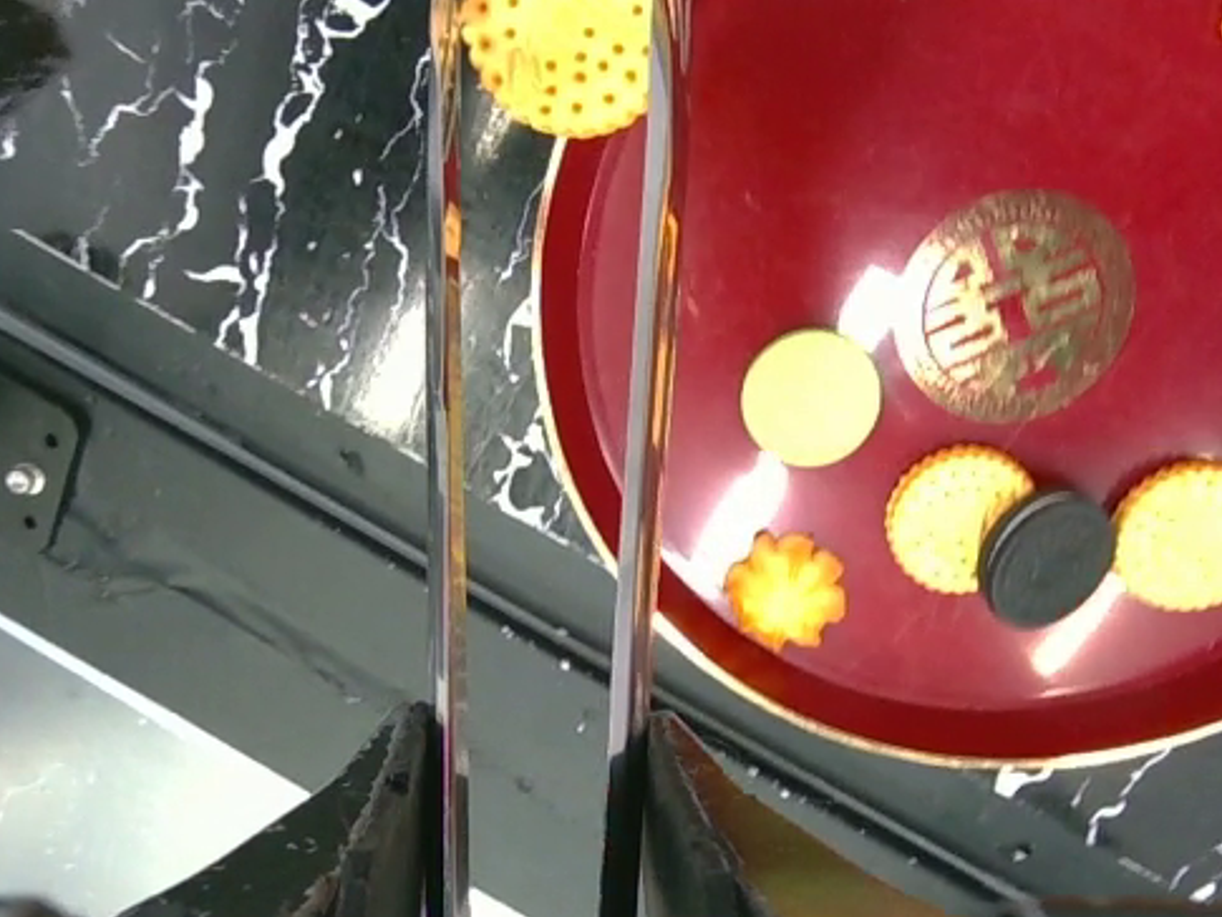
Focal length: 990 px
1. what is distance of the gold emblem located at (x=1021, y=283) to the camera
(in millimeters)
Roughly 309mm.
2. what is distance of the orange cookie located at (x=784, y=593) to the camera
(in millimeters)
Roughly 352mm.
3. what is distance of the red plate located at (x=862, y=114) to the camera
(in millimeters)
Roughly 303mm.
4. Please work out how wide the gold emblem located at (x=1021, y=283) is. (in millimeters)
My estimate is 69mm.
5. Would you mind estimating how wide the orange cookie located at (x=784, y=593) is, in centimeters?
3.8cm wide.
